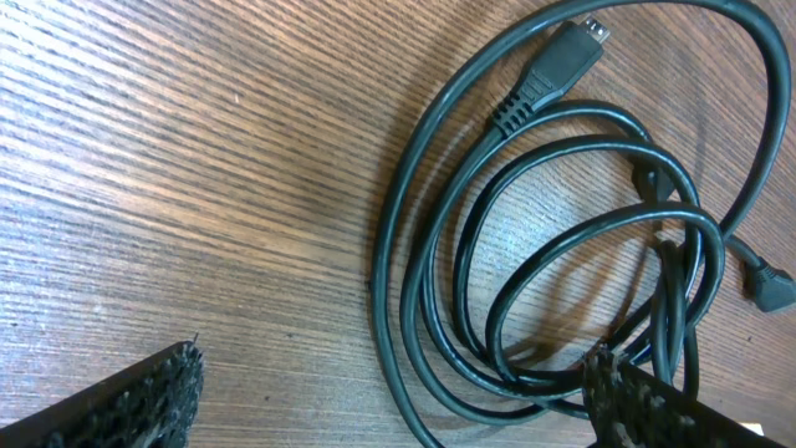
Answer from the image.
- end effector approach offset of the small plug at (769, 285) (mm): 118
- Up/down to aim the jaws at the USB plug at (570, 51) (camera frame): up
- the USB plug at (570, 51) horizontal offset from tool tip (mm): right 52
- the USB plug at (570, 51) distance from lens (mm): 121
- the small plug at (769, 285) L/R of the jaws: right
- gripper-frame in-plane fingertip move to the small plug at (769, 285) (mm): right 211, down 58
